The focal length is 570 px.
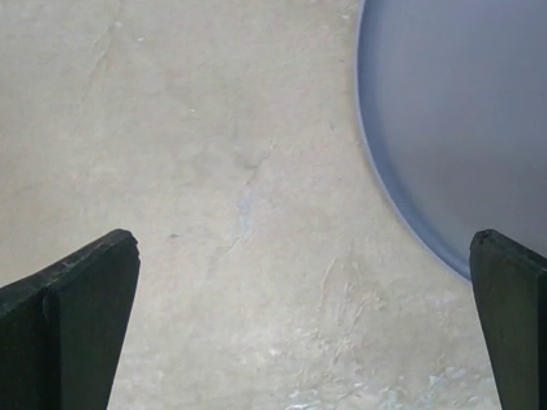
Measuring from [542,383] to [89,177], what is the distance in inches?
8.78

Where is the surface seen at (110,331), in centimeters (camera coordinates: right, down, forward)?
(-3.7, 2.9, 13.3)

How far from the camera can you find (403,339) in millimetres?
286

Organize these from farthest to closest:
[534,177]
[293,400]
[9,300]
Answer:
1. [293,400]
2. [534,177]
3. [9,300]

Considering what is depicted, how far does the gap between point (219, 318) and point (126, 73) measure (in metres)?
0.126

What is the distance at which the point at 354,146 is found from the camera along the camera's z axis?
274 millimetres

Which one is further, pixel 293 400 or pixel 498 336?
pixel 293 400

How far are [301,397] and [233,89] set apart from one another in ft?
0.515

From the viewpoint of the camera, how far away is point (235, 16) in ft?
0.872

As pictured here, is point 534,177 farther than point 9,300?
Yes

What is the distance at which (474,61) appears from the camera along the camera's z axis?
10.16 inches

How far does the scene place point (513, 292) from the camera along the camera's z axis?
11.8cm

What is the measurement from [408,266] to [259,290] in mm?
75

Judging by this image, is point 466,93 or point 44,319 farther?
point 466,93

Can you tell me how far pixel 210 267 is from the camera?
279 mm

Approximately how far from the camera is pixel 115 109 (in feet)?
0.885

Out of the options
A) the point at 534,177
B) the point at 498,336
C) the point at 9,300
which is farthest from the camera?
the point at 534,177

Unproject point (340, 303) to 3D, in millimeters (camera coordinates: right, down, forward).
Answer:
(34, 49, 283)

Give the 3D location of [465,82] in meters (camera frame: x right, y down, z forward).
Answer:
(0.091, -0.058, 0.260)

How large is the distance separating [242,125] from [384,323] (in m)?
0.121

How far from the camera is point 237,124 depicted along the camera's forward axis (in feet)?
0.891

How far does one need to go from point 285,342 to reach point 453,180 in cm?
11.5

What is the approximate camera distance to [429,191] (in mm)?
267
